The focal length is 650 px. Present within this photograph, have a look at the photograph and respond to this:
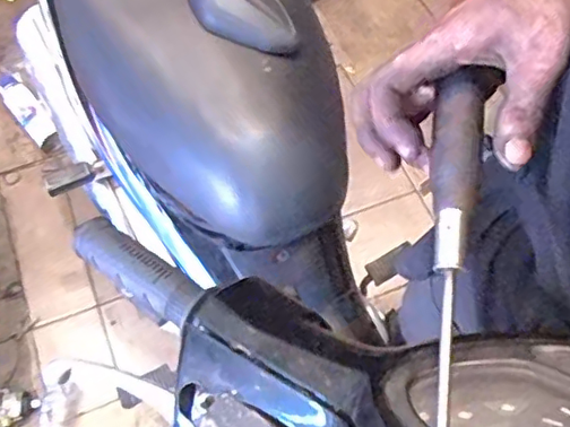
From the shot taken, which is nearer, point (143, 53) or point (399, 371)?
point (399, 371)

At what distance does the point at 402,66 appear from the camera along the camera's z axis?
0.33 meters

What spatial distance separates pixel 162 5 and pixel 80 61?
11.0 centimetres

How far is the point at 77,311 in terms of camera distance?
56.80 inches

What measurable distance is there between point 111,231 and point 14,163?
1324 mm

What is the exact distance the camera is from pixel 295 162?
2.266ft

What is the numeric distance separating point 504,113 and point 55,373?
1284 mm

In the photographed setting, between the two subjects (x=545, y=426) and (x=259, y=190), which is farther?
(x=259, y=190)

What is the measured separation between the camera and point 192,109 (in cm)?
65.2

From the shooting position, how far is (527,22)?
0.31 m

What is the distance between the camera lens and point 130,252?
1.429 feet

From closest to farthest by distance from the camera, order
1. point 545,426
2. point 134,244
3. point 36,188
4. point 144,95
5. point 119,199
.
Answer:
point 545,426, point 134,244, point 144,95, point 119,199, point 36,188

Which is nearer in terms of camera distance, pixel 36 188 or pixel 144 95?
pixel 144 95

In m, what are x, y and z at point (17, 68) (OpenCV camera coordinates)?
(-0.731, -0.396, 1.706)

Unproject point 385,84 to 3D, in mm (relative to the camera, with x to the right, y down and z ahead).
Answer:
(50, -66, 327)

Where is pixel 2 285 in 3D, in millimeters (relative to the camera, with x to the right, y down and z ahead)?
(-646, 164, 1462)

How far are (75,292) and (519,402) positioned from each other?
4.169 feet

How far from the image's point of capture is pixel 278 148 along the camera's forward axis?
0.68 metres

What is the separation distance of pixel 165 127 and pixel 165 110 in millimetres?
18

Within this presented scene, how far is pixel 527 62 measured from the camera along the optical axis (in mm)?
318

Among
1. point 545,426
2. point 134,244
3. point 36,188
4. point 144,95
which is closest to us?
point 545,426

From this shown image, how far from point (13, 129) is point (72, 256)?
46.5cm

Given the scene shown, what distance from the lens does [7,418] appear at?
4.214 feet
